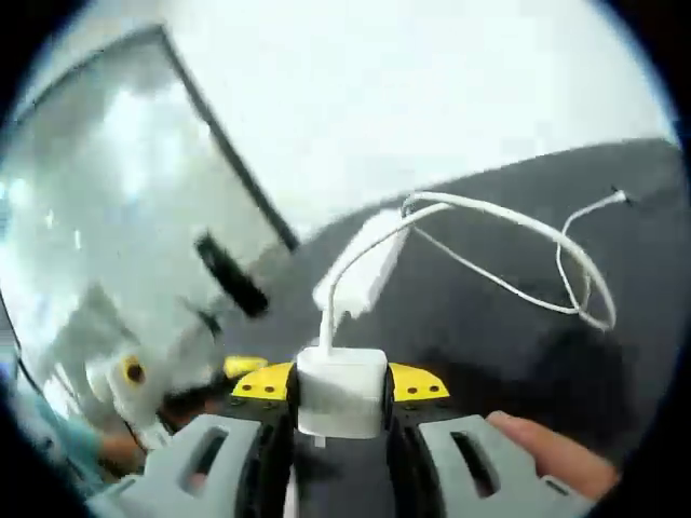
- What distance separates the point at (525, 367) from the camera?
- 0.109 m.
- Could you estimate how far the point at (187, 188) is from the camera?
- 0.708 m.
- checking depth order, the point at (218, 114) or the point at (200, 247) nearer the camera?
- The point at (200, 247).
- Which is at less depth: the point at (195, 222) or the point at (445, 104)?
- The point at (445, 104).
